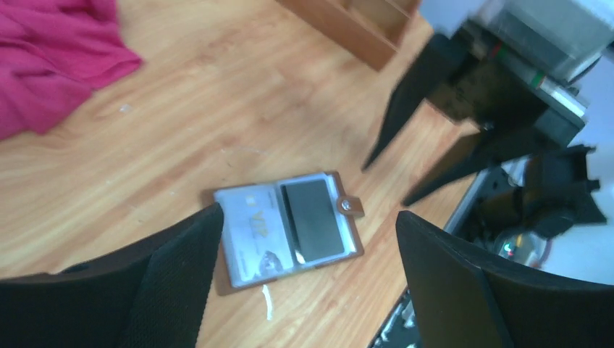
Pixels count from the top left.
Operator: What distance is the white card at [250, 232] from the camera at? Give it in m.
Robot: 0.307 m
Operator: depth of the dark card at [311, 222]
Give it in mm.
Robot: 335 mm
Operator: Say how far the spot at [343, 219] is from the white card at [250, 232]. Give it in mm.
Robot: 104 mm
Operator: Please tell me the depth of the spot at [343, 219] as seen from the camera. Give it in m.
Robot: 0.348 m
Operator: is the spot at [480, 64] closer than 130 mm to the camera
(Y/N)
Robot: N
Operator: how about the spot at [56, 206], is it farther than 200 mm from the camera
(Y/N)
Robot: Y
